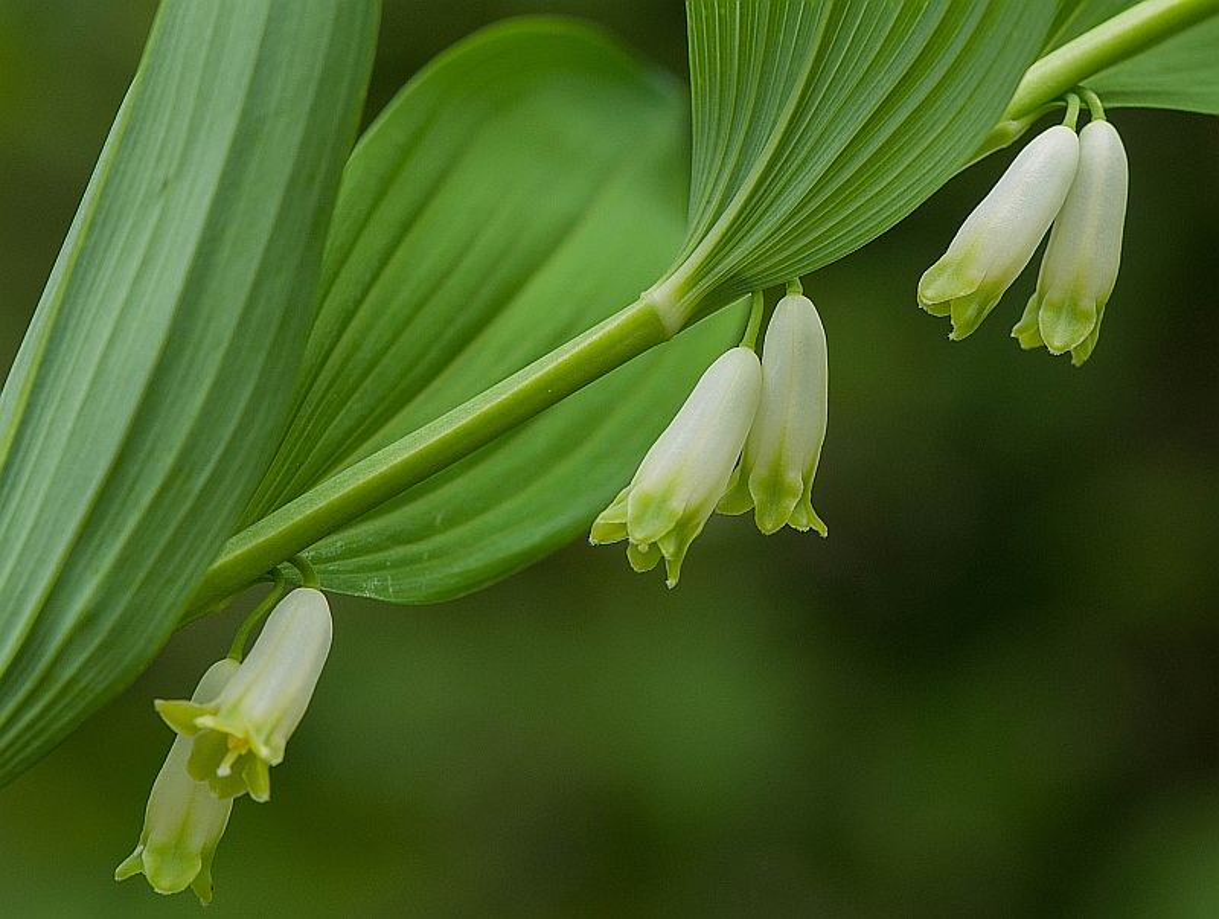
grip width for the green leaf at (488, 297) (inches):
1.4
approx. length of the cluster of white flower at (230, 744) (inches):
0.9
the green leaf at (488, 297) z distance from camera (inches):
6.0
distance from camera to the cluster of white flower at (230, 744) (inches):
4.4
